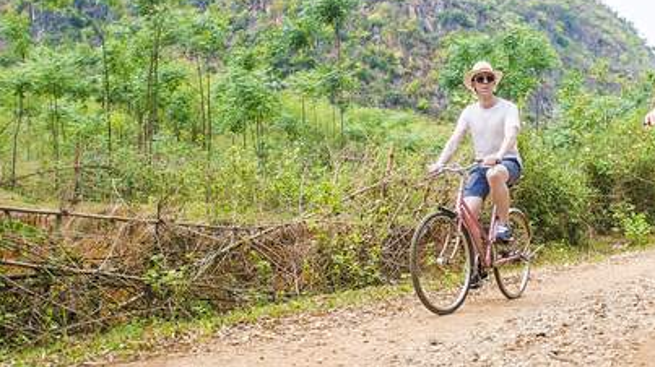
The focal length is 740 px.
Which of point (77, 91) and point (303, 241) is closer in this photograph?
point (303, 241)

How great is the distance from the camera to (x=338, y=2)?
90.5 feet

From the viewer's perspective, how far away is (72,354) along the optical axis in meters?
6.02

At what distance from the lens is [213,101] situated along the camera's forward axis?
31.8 metres

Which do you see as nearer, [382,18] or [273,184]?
[273,184]

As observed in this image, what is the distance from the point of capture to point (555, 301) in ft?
23.5

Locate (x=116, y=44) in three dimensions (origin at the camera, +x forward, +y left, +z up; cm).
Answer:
(2605, 709, 477)

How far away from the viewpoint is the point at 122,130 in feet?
97.6

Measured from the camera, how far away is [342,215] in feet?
30.8

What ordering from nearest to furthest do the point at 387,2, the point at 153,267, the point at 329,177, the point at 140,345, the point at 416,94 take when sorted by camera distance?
the point at 140,345 < the point at 153,267 < the point at 329,177 < the point at 416,94 < the point at 387,2

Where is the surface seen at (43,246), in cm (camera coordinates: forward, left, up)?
(694, 247, -54)

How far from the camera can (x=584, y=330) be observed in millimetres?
5393

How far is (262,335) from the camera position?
6.45 metres

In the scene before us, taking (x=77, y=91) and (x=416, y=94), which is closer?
(x=77, y=91)

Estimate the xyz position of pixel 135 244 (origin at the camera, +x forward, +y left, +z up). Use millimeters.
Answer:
(7689, 1871, -593)

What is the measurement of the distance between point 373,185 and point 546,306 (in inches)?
137

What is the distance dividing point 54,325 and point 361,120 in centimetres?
3578

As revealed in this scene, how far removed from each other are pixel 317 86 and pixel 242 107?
5154 millimetres

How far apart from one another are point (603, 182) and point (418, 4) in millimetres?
65038

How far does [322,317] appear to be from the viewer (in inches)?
280

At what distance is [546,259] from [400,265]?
326 centimetres

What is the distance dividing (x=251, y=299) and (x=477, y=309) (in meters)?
2.52

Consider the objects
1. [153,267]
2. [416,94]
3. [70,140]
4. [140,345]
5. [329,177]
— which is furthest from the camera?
[416,94]
